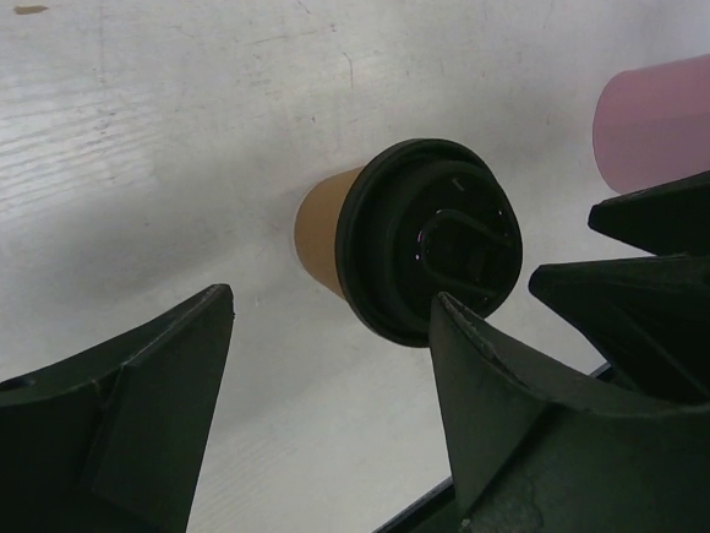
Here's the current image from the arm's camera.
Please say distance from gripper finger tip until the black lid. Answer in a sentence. It's 58 mm.
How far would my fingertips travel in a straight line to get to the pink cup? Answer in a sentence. The fingertips are 318 mm from the pink cup.
